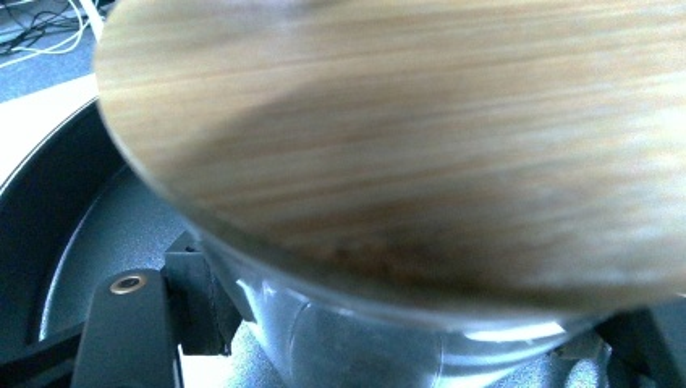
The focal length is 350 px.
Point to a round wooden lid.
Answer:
(421, 138)

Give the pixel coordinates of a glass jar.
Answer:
[364, 340]

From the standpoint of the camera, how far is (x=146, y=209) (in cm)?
18.2

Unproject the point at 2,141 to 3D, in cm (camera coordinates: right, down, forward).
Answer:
(-21.7, -3.4, 22.2)

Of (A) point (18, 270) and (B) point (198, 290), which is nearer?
(B) point (198, 290)

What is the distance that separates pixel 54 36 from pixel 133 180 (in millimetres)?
2010

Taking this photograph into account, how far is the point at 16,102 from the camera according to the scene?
0.25 meters

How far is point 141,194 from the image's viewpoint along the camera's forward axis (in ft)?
0.61

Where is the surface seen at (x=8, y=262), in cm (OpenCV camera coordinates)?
(-13.1, 2.7, 13.6)

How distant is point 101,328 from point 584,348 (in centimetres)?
10.3

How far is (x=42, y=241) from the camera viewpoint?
15.3 centimetres

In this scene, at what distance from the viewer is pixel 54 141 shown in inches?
6.24

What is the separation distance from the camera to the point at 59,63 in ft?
4.93

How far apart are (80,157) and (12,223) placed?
0.143ft

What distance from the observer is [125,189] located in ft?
0.62

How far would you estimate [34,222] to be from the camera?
0.15 meters

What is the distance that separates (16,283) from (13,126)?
150 millimetres

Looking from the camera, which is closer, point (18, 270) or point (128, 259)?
point (18, 270)

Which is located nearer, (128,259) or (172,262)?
(172,262)
